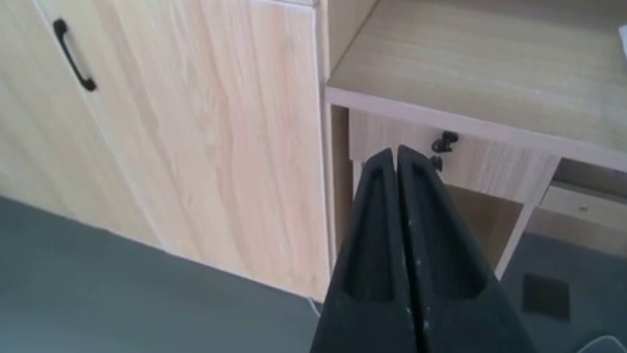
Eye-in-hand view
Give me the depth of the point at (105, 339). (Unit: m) 0.973 m
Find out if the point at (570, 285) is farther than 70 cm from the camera yep
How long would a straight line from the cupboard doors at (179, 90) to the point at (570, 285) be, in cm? 91.1 cm
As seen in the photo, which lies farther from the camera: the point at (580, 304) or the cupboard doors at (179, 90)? the point at (580, 304)
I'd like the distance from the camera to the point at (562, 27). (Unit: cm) 62.7 cm
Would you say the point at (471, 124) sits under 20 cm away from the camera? nope
